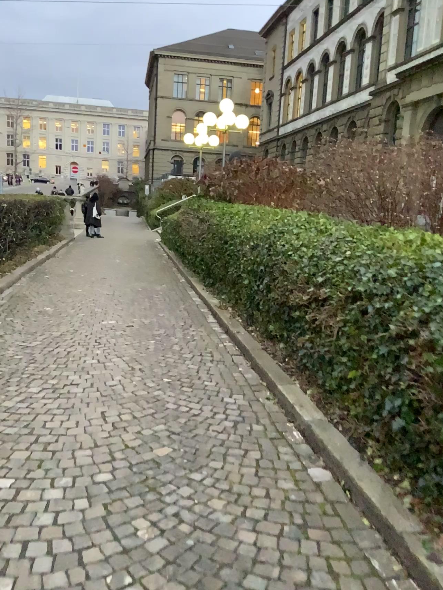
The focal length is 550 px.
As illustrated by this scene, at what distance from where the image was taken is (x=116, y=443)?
10.8 feet

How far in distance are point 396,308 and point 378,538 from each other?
4.50ft

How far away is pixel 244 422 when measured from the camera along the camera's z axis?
3.72m

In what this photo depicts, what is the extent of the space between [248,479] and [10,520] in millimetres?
1192

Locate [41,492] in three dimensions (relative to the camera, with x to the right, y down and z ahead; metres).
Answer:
(-0.88, 0.97, 2.72)

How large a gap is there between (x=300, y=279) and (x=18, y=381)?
8.32 feet

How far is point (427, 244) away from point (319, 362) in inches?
46.9

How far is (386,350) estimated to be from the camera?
3.27 m

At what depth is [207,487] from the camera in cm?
285

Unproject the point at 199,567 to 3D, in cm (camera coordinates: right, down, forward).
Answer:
(-9, 109, 224)

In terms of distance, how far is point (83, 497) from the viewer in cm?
269

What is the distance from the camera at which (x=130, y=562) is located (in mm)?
2246

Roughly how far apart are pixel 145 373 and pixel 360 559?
2.62 metres

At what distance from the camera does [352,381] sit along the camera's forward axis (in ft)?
11.8

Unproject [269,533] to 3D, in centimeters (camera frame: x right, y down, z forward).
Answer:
(22, 107, 249)

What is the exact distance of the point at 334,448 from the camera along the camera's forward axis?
10.6 ft

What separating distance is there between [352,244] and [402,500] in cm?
232

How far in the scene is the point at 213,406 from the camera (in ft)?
13.0
